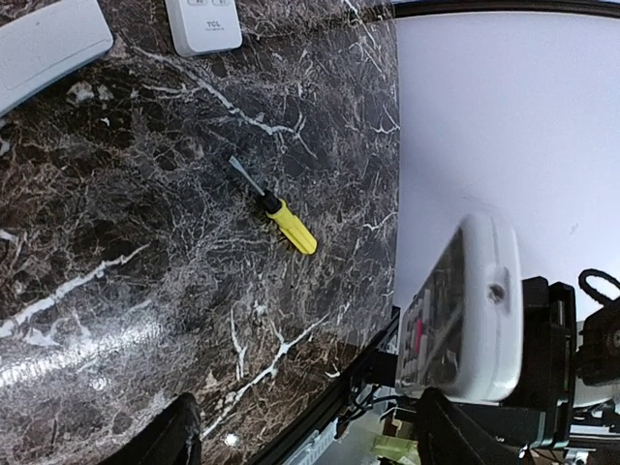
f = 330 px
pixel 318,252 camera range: 377 millimeters
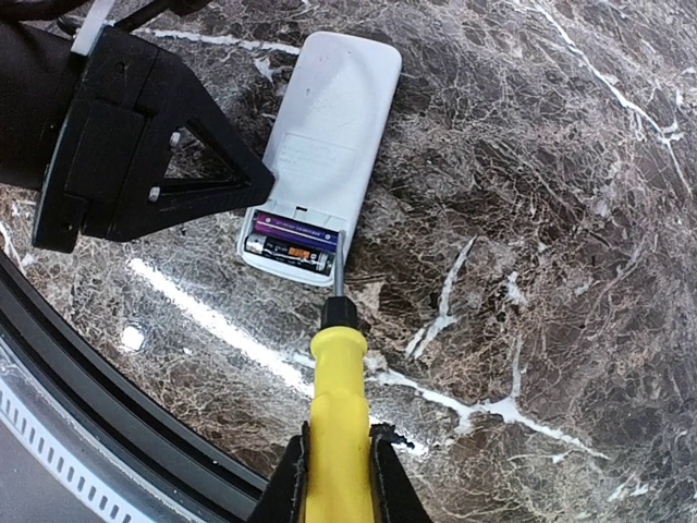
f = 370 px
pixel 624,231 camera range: 185 millimeters
